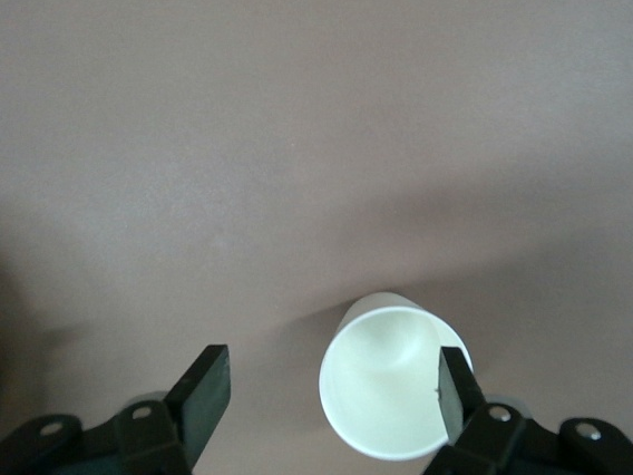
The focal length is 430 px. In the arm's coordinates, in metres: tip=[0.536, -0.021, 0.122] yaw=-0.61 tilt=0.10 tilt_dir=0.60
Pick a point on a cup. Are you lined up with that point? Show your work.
Cup: pixel (380, 364)
Going straight down, the gripper lands at: (335, 338)
Offset right in the image ≈ 0.027 m
Offset up in the image ≈ -0.039 m
Image right, in the arm's axes = (cos(yaw), sin(yaw)) = (cos(-0.61), sin(-0.61)) = (0.820, -0.573)
Image up, in the arm's axes = (-sin(yaw), cos(yaw)) = (0.573, 0.820)
Move = offset right * image right + offset up * image up = 0.027 * (0.820, -0.573) + (-0.039) * (0.573, 0.820) = (0.000, -0.047) m
Target = tip + move = (0.536, -0.021) + (0.000, -0.047) = (0.536, -0.068) m
Distance to move = sqrt(0.000^2 + (-0.047)^2) = 0.047 m
Lined up (within 0.02 m)? 0.047 >= 0.02, so no
